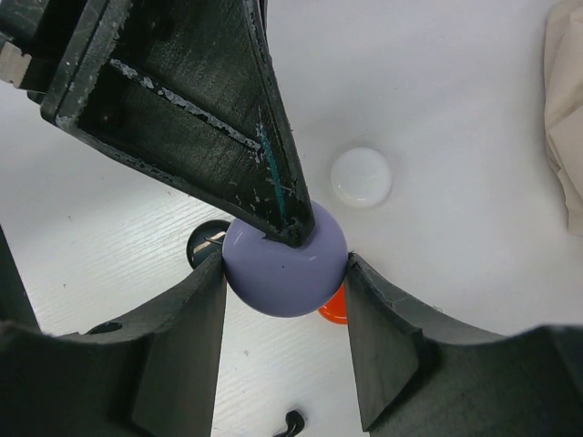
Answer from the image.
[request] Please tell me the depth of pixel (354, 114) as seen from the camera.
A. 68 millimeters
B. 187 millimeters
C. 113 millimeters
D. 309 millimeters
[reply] D.
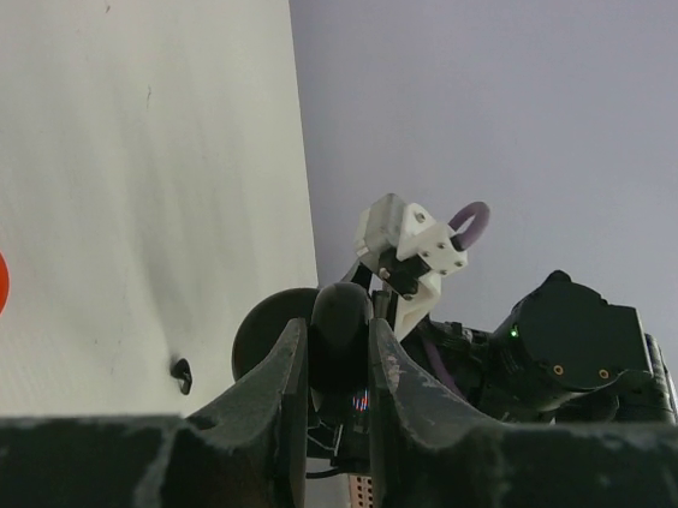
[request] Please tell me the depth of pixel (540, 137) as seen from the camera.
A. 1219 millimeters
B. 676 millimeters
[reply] B.
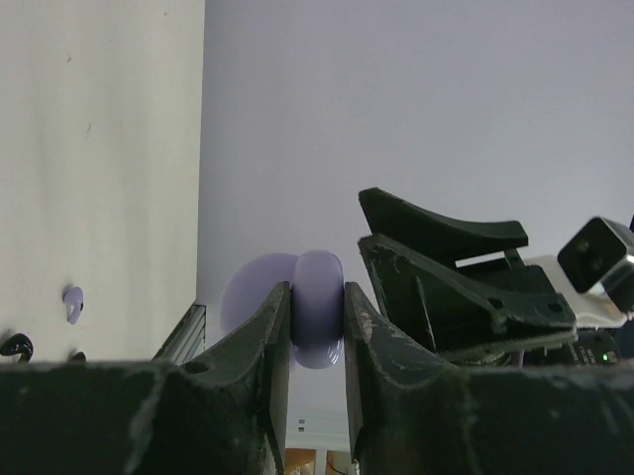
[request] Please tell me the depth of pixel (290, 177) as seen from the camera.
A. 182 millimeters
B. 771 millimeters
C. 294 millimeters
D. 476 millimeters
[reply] B.
